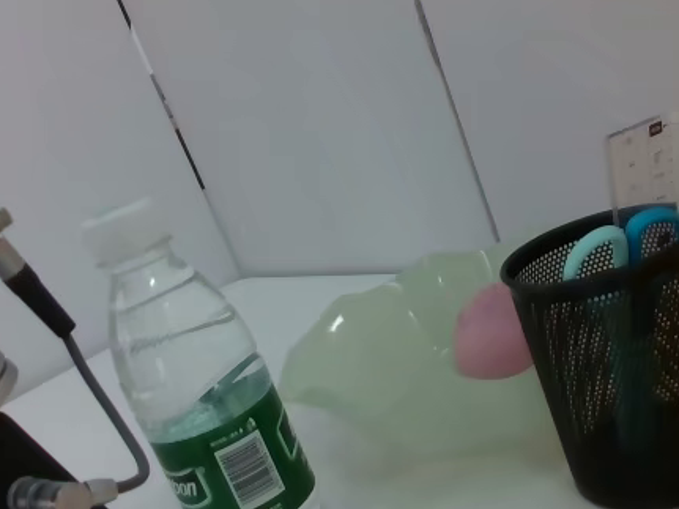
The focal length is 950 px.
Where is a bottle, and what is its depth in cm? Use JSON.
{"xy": [208, 404], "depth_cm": 40.4}
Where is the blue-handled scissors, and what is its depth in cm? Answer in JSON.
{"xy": [637, 224], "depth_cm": 35.1}
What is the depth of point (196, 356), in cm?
40.2
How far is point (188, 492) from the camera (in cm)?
41.6
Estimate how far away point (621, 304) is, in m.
0.35
